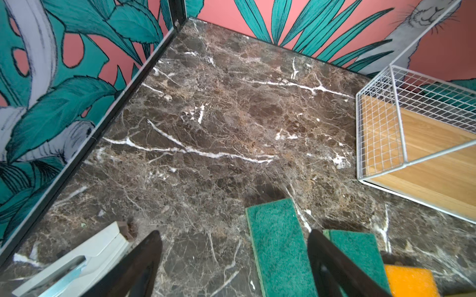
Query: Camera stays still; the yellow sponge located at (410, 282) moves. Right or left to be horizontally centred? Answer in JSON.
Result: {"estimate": "left"}
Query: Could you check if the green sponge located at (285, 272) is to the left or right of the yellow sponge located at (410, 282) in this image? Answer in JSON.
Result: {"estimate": "left"}
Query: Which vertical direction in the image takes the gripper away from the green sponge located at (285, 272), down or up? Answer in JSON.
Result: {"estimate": "up"}
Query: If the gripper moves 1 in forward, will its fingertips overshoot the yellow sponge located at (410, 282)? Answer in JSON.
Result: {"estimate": false}
